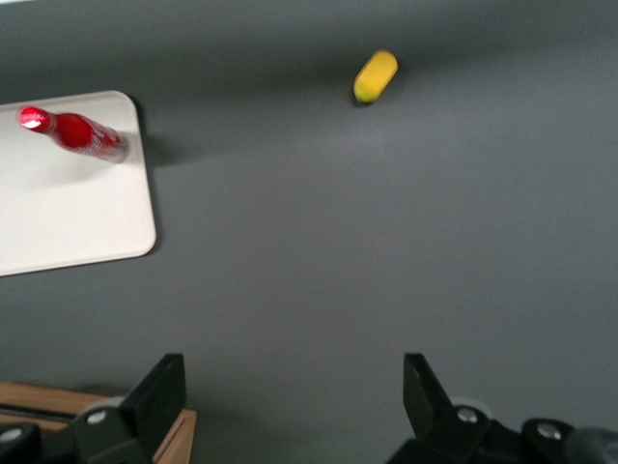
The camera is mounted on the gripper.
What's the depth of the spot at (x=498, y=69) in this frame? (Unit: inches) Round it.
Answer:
Maybe 25 inches.
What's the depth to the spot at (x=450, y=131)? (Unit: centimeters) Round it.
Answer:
I'd estimate 63 centimeters.
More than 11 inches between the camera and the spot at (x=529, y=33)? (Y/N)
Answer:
Y.
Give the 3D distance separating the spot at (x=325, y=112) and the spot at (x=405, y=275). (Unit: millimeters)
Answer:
approx 305 millimeters
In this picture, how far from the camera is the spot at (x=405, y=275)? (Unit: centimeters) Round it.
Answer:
That's 64 centimeters.
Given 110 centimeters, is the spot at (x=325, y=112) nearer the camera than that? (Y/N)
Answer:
Y.
